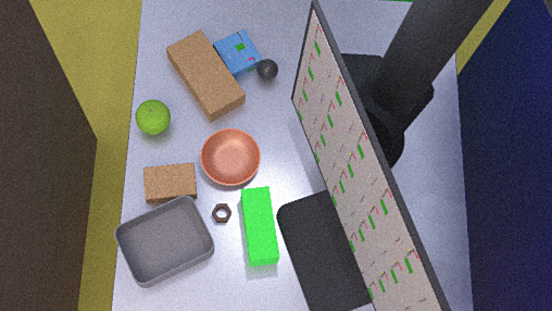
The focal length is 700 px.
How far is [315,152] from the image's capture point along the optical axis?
1.17 metres

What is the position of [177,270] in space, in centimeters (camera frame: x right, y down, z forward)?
(-17.0, 19.8, 120.5)

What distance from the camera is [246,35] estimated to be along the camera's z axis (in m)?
1.37

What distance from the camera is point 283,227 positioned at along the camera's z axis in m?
1.26

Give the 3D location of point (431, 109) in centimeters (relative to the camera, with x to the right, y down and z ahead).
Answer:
(30.7, -9.1, 137.4)

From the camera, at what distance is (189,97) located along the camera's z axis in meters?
1.35

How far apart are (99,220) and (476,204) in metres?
1.19

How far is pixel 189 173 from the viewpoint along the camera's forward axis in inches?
49.72

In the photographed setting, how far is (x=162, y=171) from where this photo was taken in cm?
126.1

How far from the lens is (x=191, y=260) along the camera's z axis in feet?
3.92

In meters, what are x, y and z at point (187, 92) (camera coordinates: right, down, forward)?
(-0.172, -0.121, 1.350)

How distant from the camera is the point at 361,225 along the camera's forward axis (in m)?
1.03

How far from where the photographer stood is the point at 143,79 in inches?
53.27
